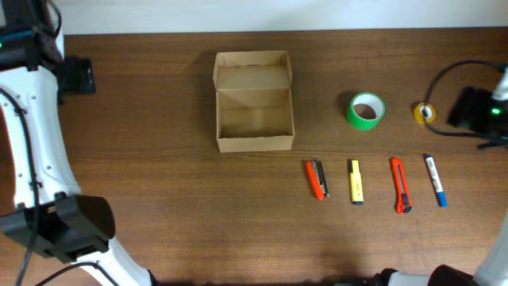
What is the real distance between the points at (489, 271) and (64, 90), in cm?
68.8
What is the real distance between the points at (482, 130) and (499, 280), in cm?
25.7
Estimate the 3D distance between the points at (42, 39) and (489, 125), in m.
0.641
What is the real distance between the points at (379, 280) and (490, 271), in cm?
32.9
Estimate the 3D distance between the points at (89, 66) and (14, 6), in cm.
18.0
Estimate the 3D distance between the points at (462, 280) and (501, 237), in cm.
6.5
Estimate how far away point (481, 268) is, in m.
0.420
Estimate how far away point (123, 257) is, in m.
0.602
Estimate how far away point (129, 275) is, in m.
0.610
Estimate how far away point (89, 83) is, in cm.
67.9
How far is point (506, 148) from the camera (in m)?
0.566
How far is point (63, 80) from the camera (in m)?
0.616
